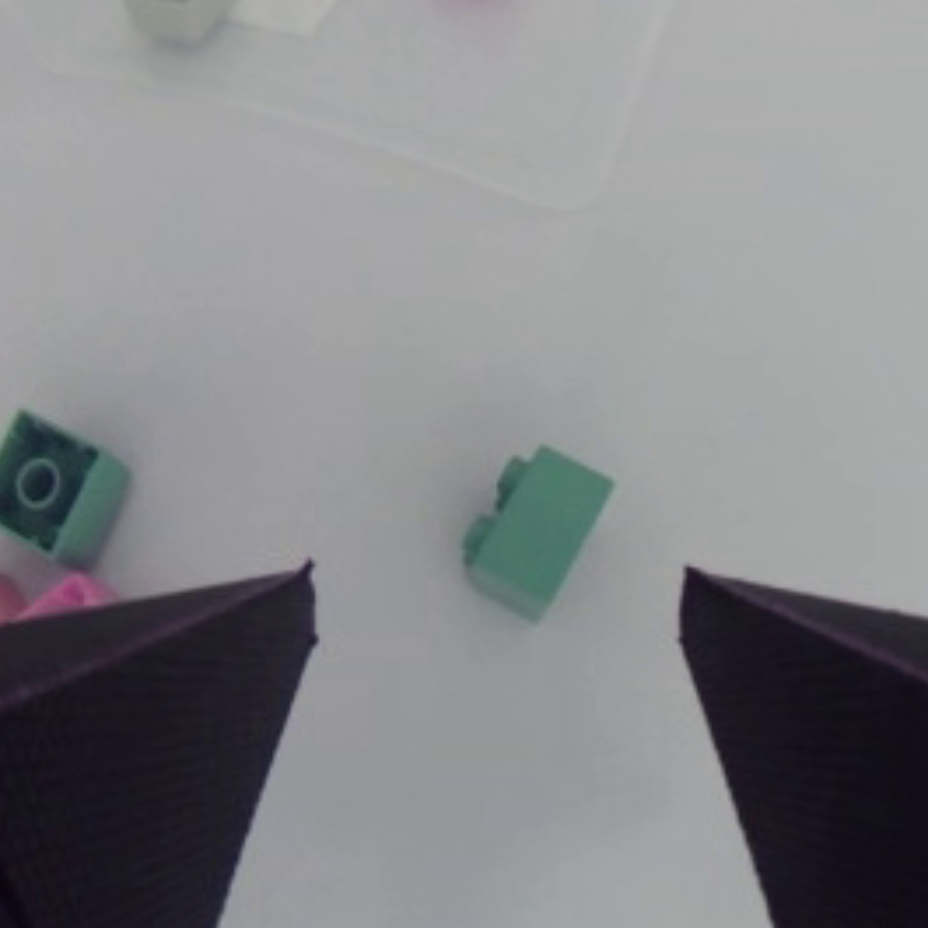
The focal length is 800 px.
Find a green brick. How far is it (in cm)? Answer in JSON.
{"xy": [520, 544], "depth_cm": 16.7}
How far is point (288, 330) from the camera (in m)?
0.22
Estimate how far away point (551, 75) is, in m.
0.19
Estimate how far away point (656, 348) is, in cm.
22.3
